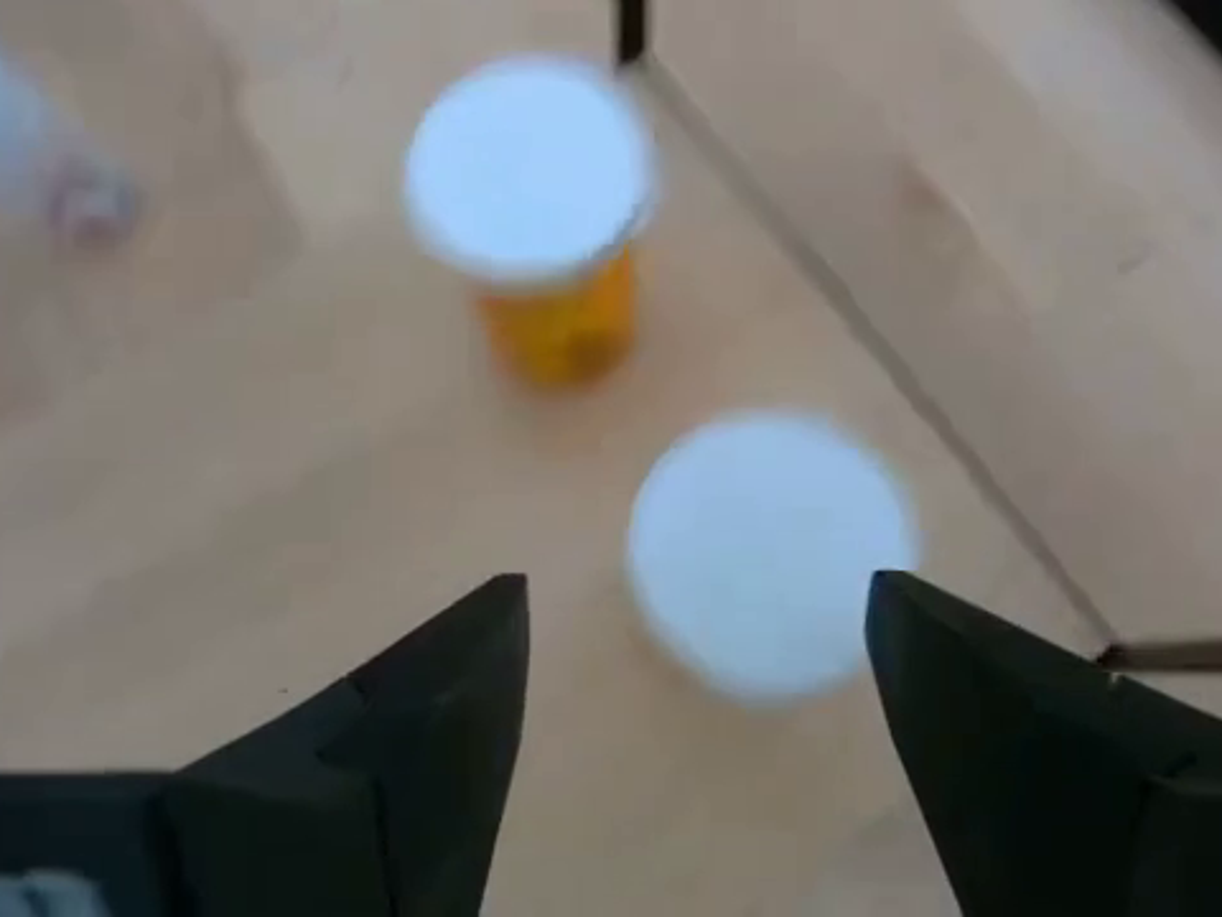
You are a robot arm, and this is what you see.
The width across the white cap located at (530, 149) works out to 4.5 centimetres.
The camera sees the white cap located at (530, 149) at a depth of 15.1 centimetres.
